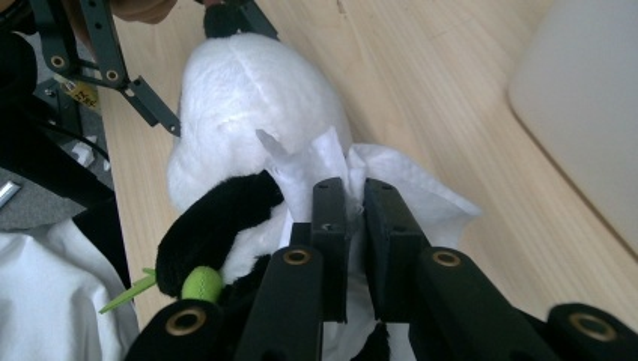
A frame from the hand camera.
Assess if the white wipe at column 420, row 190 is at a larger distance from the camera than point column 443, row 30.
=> Nope
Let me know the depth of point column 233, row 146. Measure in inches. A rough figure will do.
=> 6 inches
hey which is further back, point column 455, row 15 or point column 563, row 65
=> Point column 455, row 15
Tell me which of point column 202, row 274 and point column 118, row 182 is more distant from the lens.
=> Point column 118, row 182
